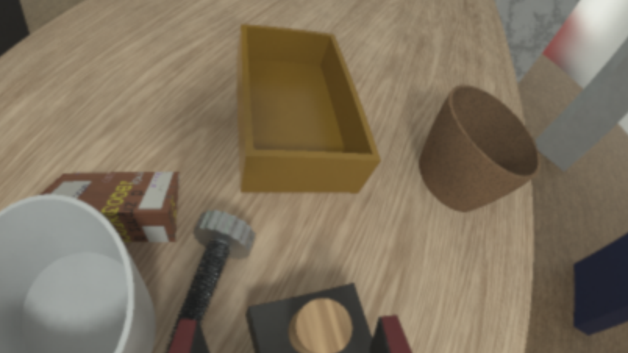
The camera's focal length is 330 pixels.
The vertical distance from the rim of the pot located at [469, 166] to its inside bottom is 75 millimetres.
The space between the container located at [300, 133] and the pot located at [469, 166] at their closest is 61 millimetres.
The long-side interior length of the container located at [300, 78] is 155 millimetres.
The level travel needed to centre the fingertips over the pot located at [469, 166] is 240 millimetres.
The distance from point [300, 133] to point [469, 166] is 142 millimetres.
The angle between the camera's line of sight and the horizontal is 52°.
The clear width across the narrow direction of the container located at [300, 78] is 85 millimetres.
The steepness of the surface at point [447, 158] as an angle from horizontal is 82°.
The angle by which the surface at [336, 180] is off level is 90°.
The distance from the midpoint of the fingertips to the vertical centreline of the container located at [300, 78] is 203 millimetres.
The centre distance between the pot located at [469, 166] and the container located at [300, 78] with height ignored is 170 millimetres.
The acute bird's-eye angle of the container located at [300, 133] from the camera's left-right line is 81°.
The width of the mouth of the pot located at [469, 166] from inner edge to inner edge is 98 millimetres.
